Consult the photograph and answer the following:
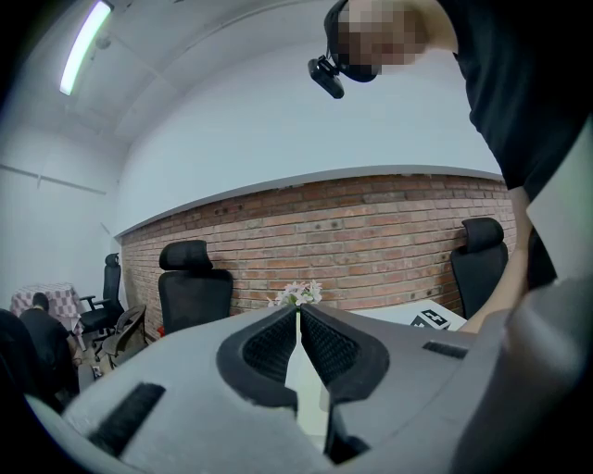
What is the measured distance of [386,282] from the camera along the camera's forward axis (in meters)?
0.620

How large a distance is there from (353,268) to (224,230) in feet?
2.596

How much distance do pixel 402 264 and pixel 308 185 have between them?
65.4cm

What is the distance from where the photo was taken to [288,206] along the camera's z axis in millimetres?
757

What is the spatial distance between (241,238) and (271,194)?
1.031 ft

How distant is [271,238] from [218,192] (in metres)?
0.397

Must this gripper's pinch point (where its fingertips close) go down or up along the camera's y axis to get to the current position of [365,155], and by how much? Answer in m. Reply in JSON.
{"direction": "up", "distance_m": 0.421}

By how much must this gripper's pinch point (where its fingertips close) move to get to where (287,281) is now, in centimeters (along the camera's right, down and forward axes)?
(-5.7, 19.0, 61.7)

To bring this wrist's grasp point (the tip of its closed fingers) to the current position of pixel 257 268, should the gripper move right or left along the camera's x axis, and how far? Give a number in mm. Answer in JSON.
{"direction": "left", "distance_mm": 235}

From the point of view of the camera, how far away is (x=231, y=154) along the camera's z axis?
0.701 meters

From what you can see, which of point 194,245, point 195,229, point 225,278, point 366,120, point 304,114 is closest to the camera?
point 366,120

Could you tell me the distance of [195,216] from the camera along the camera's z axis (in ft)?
2.987

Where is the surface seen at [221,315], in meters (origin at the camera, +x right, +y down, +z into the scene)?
(-0.428, 0.452, 0.682)

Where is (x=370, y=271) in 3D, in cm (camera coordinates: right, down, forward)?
(36.8, 17.7, 64.4)

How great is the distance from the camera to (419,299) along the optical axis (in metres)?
0.569

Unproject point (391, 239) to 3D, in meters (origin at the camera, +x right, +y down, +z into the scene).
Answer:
(0.482, 0.014, 0.633)

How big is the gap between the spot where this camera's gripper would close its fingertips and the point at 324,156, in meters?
0.646

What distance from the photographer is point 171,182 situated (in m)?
0.819

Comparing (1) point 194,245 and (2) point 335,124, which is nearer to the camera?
(2) point 335,124

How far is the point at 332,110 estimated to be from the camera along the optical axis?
0.593 metres

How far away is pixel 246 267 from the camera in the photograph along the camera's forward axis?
78.5cm

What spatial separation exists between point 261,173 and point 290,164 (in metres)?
0.150

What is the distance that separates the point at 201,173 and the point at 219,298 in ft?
2.565

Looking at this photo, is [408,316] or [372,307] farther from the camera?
[372,307]

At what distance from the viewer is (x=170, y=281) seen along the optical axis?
69.6 centimetres

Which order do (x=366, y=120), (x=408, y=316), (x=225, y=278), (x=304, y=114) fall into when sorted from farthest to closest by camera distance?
(x=225, y=278)
(x=304, y=114)
(x=366, y=120)
(x=408, y=316)

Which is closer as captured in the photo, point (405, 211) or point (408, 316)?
point (408, 316)
